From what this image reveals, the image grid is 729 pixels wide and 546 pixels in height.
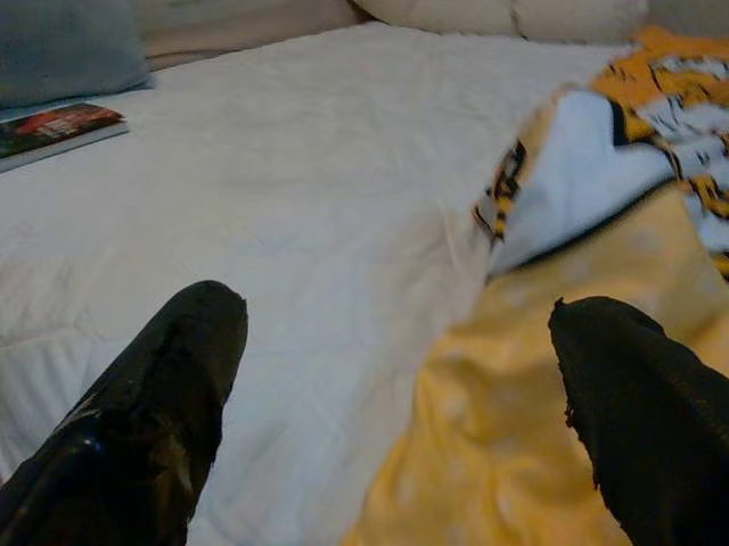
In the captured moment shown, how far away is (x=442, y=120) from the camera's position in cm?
64.4

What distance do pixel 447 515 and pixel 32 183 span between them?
0.565 meters

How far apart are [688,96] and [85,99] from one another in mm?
961

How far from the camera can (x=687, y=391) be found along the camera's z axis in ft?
0.211

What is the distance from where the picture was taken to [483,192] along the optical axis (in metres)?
0.466

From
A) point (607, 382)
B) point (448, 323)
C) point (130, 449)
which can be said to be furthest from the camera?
point (448, 323)

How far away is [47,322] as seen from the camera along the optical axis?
14.17 inches

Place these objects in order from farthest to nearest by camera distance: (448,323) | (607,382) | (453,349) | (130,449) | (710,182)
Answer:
(710,182), (448,323), (453,349), (607,382), (130,449)

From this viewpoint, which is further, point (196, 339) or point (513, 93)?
point (513, 93)

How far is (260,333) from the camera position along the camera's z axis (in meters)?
0.324

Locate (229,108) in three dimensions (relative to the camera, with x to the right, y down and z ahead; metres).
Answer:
(-0.208, -0.250, 0.718)

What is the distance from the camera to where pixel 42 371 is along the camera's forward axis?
332 millimetres

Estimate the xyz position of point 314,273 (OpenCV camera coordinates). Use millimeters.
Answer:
(-39, 4, 374)

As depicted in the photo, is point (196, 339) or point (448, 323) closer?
point (196, 339)

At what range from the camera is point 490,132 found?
60.0 cm

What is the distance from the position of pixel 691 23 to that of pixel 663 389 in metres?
1.272

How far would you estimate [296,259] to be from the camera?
39.1 centimetres

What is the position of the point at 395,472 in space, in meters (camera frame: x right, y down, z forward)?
(0.015, 0.091, 0.205)

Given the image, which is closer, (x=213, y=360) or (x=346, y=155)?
(x=213, y=360)

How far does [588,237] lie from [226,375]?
0.169m

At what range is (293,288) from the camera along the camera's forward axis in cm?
36.1

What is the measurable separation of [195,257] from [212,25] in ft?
2.658

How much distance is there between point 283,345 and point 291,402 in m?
0.046
